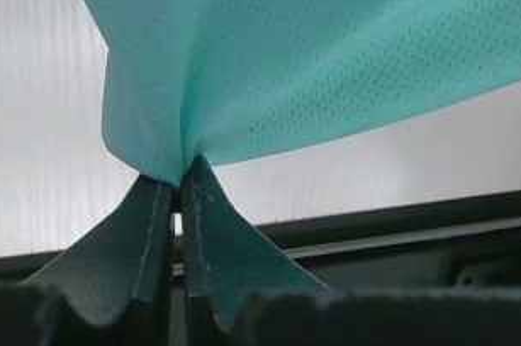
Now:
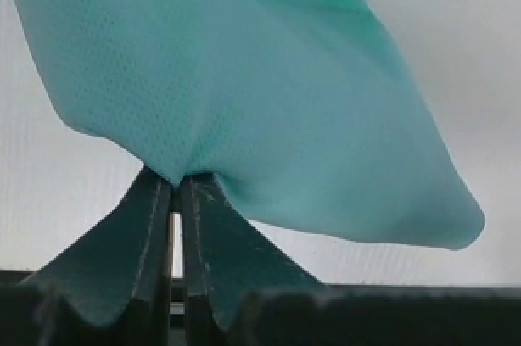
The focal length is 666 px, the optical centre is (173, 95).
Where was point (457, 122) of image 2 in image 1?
hidden
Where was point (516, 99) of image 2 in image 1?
hidden
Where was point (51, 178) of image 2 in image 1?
out of view
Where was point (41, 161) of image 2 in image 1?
out of view
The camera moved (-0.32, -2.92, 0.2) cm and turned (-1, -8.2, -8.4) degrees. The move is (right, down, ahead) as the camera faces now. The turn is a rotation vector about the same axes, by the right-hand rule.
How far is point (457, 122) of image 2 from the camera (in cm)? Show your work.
Match in image 1: hidden, so can't triangulate
Depth by eye ≈ 33.6 cm
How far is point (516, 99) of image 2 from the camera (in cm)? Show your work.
Match in image 1: hidden, so can't triangulate
Depth by eye ≈ 33.1 cm
